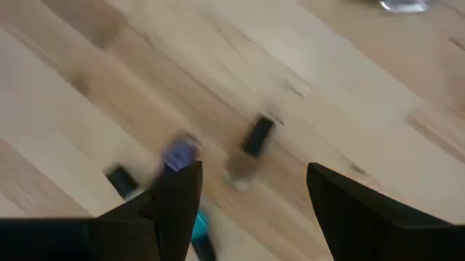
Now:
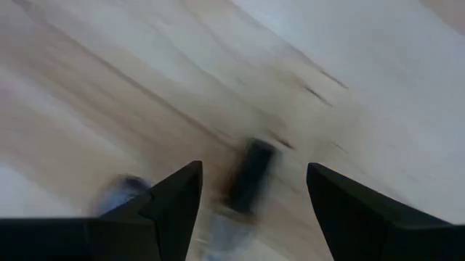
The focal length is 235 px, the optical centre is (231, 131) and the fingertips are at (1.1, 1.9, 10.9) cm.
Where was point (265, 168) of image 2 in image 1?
[267, 132]
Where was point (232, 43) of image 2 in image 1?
[251, 61]
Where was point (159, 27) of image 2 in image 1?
[213, 50]
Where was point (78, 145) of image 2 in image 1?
[157, 113]
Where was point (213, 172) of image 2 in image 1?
[233, 133]
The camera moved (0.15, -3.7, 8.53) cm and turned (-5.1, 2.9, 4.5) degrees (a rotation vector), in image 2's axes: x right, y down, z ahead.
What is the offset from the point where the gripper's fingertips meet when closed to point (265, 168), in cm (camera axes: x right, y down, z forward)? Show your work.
In image 1: (267, 132)
Lens distortion: small
With the camera's turn undone = (267, 132) rotated by (5.1, -2.9, -4.5) degrees = (254, 109)
Shift in y = 109 − 168 = -59 px
Pixels from centre = 109 − 131 = -22 px
Depth = (focal length × move down − pixels from centre × move ahead) / shift = (235 × (-3.7) − (-22) × 8.53) / (-59) = (-869.5 − (-187.66)) / (-59) = -681.84 / (-59) = 11.6 cm
Right of the camera = (x − centre x) × depth / focal length = (265 − 231) × 11.6 / 235 = 1.7 cm
Down from the camera = (y − centre y) × depth / focal length = (168 − 131) × 11.6 / 235 = 1.8 cm
From the fingertips = (right, down, depth) − fingertips = (1.7, 1.8, 11.6) − (1.1, 1.9, 10.9) = (0.6, -0.1, 0.7) cm
Between the fingers? maybe
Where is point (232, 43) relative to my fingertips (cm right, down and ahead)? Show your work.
In image 1: (251, 61)
Lens distortion: small
With the camera's turn undone = (251, 61) rotated by (5.1, -2.9, -4.5) degrees = (233, 37)
Shift in y = 37 − 43 = -6 px, too small to triangulate
Depth ≈ 10.9 cm
Right of the camera = (x − centre x) × depth / focal length = (232 − 231) × 10.9 / 235 = 0.0 cm
Down from the camera = (y − centre y) × depth / focal length = (43 − 131) × 10.9 / 235 = -4.1 cm
From the fingertips = (right, down, depth) − fingertips = (0.0, -4.1, 10.9) − (1.1, 1.9, 10.9) = (-1.1, -6.0, 0.0) cm
Between the fingers? no
